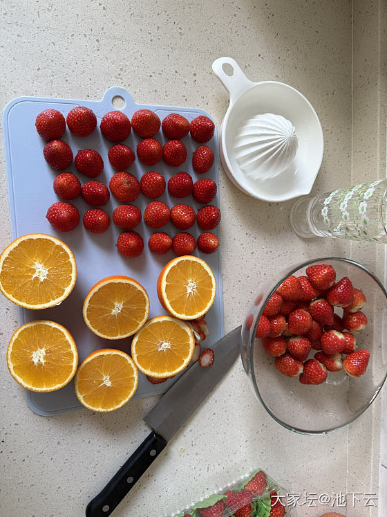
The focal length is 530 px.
how wide the juicer handle at (x=233, y=79) is in cm? Tell me briefly.

2.5 centimetres, roughly.

I'm curious how long the juicer handle at (x=233, y=79) is. [cm] Tell me briefly.

close to 4.5 centimetres

Longest visible extent of the white ceramic citrus juicer in cm? Tell me briefly.

About 17.0 centimetres, I think.

I need the width of the red strawberry at (x=63, y=216). [cm] Answer in a sentence.

I'd say 3.3 centimetres.

